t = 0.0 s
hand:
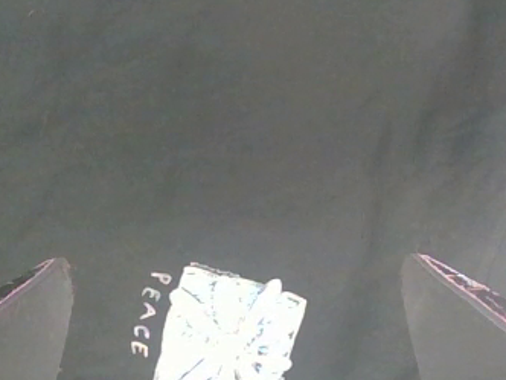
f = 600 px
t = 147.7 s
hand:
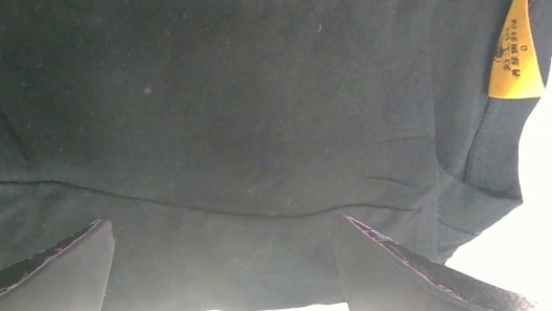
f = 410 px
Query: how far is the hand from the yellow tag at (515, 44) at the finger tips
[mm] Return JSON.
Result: {"answer_mm": 153}
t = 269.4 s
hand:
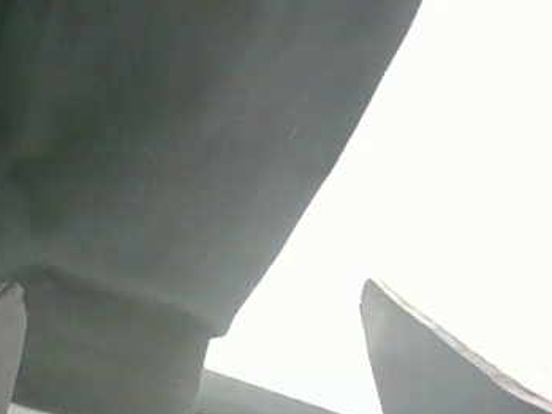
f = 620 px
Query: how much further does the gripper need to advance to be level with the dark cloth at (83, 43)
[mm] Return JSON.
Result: {"answer_mm": 67}
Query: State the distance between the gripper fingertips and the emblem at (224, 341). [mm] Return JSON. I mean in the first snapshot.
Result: {"answer_mm": 176}
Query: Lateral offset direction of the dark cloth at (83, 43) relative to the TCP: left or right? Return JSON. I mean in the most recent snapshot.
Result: {"answer": "left"}
